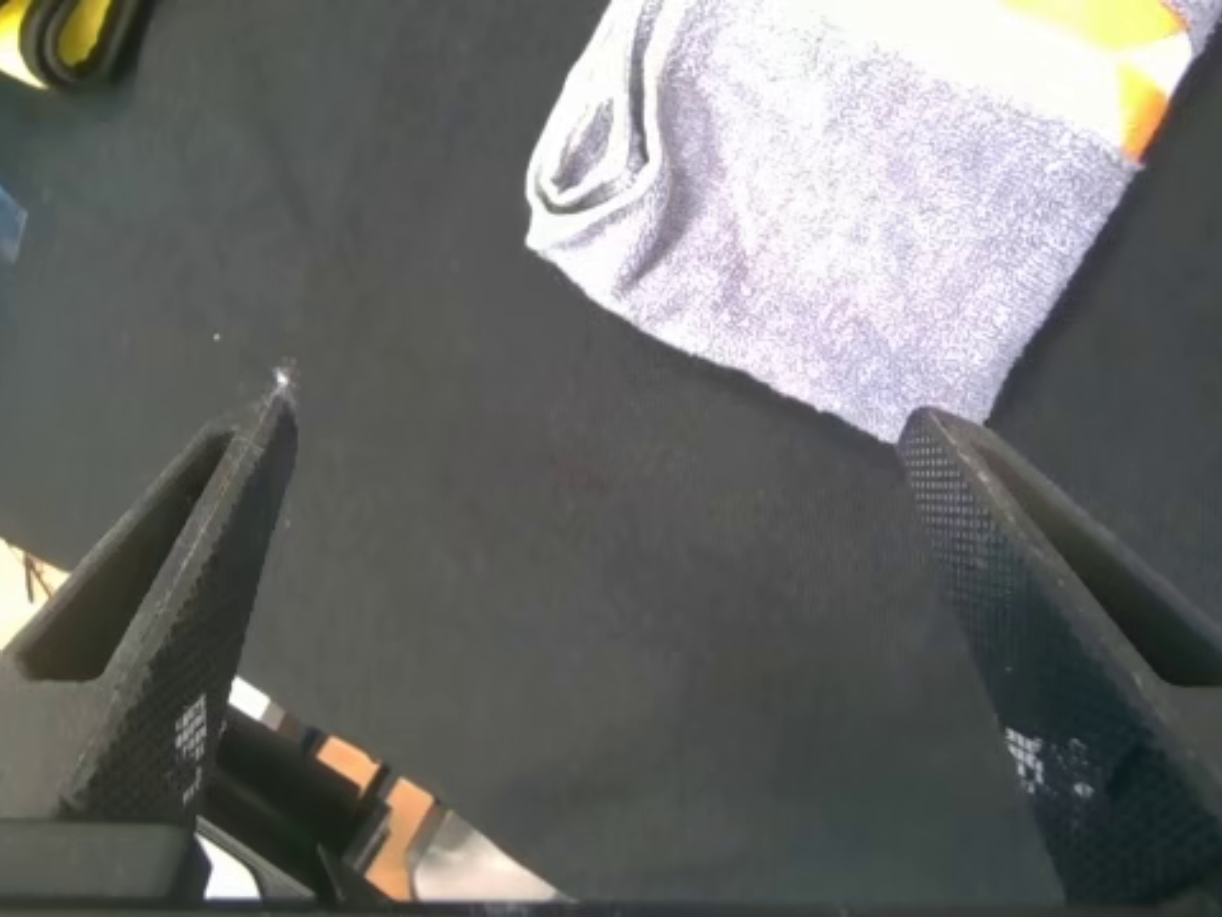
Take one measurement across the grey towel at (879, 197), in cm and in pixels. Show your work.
Real span ≈ 16.0 cm
Endpoints: (576, 63), (1065, 280)
Span in pixels = √((1065 - 576)² + (280 - 63)²) = 535 px
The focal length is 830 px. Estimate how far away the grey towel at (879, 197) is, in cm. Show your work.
Depth = focal length · real span / span in pixels = 830 · 16.0 / 535 = 24.8 cm
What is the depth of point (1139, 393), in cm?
27.6
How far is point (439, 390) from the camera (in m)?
0.334
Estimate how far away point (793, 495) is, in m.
0.311
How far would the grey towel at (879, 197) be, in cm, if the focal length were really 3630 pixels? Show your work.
Depth = focal length · real span / span in pixels = 3630 · 16.0 / 535 = 108.6 cm
